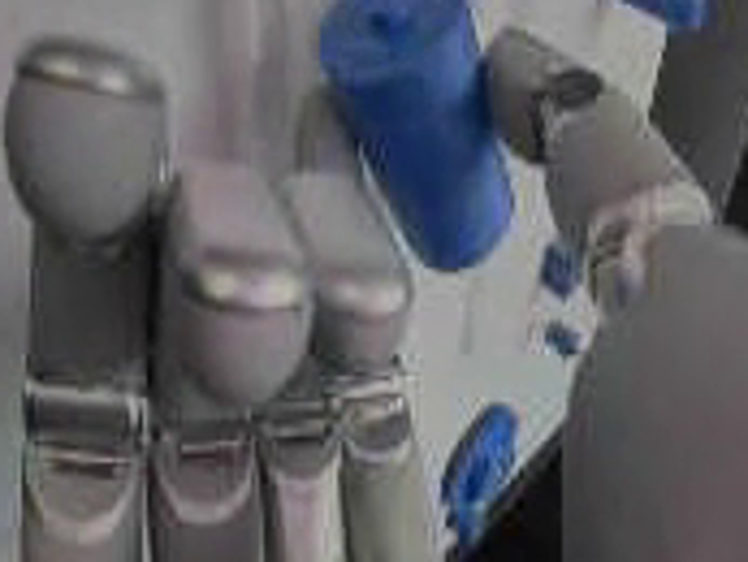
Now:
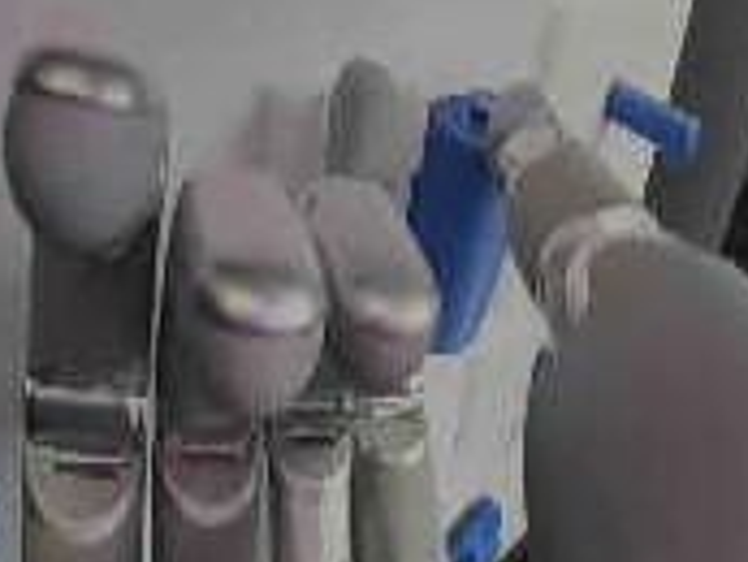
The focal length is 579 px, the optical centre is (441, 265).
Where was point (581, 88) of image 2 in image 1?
out of view
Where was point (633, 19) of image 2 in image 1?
out of view
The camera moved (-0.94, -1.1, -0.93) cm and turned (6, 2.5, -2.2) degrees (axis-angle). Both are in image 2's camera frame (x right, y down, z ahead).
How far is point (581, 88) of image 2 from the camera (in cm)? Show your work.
Same point in image 1: out of view, so can't triangulate
Depth by eye ≈ 23.4 cm
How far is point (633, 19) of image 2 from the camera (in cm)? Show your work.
Same point in image 1: out of view, so can't triangulate
Depth by eye ≈ 25.0 cm
